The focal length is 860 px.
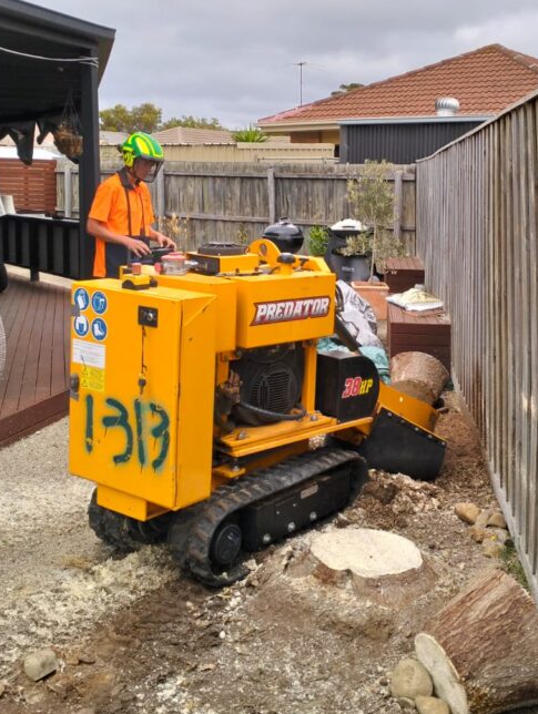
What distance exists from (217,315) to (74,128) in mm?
7072

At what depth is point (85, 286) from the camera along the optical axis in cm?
373

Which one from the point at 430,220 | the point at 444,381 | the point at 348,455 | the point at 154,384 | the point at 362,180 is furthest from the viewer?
the point at 362,180

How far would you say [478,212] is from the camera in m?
5.64

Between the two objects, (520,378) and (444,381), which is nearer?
(520,378)

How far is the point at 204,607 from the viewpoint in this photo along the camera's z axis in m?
3.70

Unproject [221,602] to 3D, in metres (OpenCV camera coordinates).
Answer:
(-0.19, 1.02, 3.73)

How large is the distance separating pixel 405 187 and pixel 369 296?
11.2 ft

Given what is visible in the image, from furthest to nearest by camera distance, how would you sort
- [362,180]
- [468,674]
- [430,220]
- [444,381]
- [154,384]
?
[362,180], [430,220], [444,381], [154,384], [468,674]

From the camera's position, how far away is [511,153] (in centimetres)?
420

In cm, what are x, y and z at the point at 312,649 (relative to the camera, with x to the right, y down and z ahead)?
(17, 109, 334)

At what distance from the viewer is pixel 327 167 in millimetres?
14019

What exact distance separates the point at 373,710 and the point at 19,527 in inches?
90.1

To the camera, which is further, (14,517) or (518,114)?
(14,517)

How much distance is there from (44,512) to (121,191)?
213 cm

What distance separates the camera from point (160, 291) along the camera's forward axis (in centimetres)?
359

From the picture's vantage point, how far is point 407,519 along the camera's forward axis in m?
4.50

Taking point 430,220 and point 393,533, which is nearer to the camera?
point 393,533

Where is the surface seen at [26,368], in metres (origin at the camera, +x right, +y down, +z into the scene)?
(-1.95, 0.08, 7.13)

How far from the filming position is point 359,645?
132 inches

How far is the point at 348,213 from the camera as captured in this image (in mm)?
13765

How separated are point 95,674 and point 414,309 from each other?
5.10 metres

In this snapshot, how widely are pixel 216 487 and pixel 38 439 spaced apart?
235cm
